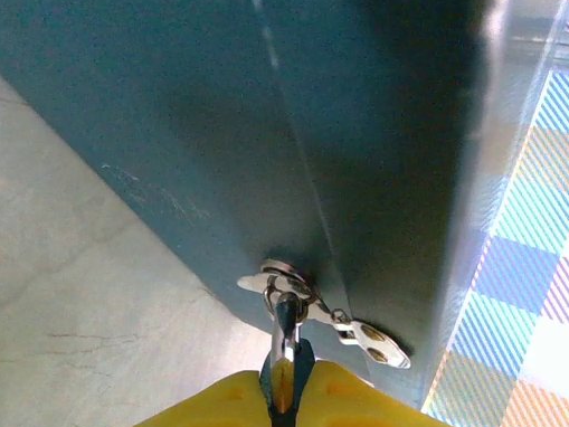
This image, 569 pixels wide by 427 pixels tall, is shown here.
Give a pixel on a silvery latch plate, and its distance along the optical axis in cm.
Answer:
(375, 343), 10.3 cm

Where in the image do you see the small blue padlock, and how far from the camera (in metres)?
[287,320], 0.089 metres

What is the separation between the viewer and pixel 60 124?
80 mm

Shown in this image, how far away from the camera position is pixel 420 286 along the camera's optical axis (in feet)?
0.236

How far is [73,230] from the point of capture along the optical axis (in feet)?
0.308

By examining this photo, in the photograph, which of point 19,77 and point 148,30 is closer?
point 148,30

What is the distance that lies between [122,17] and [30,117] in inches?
1.64

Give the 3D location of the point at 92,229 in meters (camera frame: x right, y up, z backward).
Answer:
(-0.044, -0.004, -0.099)

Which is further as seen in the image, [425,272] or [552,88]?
[552,88]

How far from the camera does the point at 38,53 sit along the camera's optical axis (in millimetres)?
62

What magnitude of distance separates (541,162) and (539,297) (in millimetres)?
196

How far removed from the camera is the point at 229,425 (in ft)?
0.226

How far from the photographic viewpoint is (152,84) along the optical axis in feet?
0.187

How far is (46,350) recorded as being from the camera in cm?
9.7

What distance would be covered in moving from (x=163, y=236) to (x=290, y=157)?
0.068 m

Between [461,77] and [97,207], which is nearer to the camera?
[461,77]

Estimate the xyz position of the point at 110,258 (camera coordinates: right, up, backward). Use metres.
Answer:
(-0.043, -0.011, -0.106)

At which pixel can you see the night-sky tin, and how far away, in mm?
(264, 94), 50 mm

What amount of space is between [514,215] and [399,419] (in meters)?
0.642

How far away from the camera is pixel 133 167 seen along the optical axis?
83 mm
